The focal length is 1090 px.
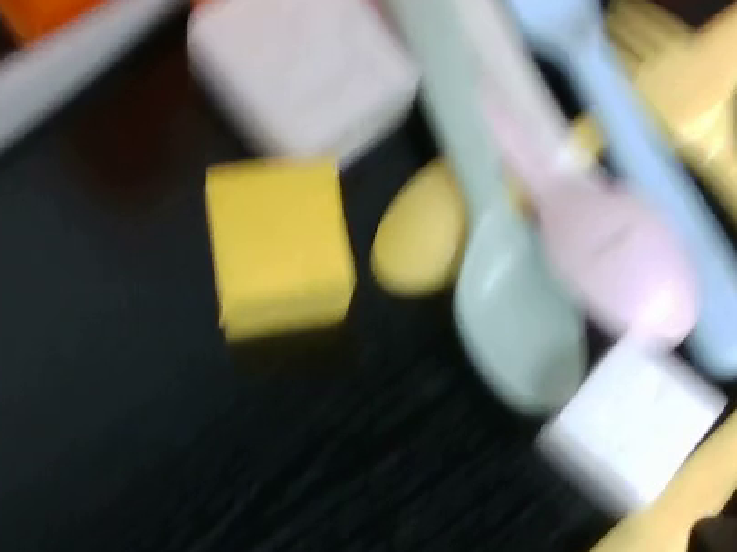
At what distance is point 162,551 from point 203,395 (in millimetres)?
46

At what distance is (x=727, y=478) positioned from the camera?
1.068 ft

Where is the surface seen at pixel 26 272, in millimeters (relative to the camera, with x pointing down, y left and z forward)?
(-1, 103, 329)

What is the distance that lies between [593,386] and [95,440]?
0.470 ft

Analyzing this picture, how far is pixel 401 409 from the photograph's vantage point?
326 millimetres

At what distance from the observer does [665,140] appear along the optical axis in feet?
1.194

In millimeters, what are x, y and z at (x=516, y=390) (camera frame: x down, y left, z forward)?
(34, -44, 320)

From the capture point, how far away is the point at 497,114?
35.2 cm

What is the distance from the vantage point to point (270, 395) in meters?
0.324

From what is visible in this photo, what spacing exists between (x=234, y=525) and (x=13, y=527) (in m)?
0.062

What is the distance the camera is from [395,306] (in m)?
0.337

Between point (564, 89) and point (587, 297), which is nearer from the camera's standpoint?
point (587, 297)

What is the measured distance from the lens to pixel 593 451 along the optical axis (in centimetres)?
29.9

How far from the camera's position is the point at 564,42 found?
37.1 cm

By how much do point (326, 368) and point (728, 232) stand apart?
13.9 cm

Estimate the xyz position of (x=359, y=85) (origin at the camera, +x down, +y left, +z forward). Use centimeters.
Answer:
(-6.0, 0.3, 34.7)

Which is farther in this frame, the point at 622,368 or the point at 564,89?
the point at 564,89

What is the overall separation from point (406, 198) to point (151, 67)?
9.3 cm

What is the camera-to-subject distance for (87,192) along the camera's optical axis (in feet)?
1.113

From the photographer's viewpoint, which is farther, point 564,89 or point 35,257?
point 564,89

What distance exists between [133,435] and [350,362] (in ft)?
0.222
